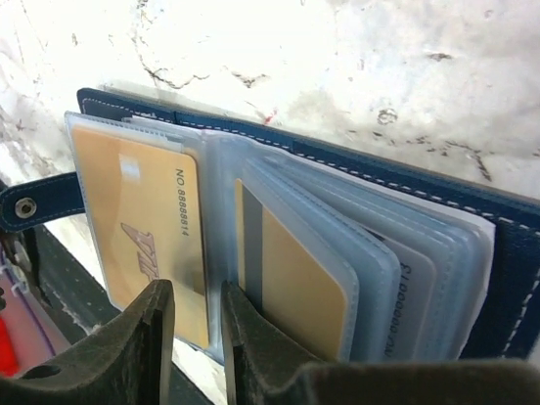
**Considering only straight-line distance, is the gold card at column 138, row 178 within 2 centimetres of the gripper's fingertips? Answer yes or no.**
No.

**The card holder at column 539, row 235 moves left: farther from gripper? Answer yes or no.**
No.

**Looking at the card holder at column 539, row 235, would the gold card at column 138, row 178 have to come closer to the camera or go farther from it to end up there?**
Closer.

